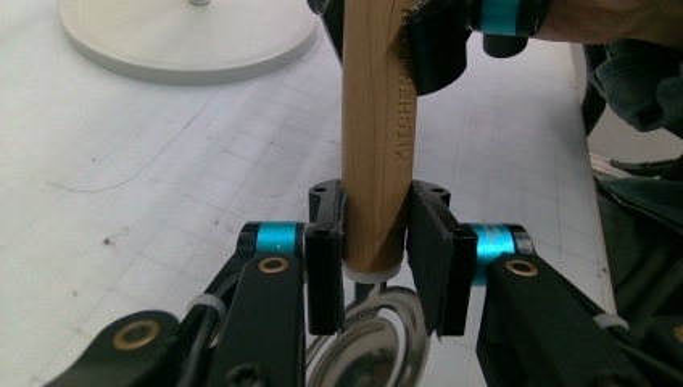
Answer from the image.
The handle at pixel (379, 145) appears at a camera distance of 0.088 m.
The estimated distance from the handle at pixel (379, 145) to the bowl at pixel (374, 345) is 0.109 m.
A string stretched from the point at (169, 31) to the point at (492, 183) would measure 0.267 m.
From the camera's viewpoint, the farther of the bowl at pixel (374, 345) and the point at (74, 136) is the point at (74, 136).
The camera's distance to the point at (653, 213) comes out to 0.331 m.
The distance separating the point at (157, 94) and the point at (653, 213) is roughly 0.445 m.
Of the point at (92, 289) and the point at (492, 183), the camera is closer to the point at (92, 289).
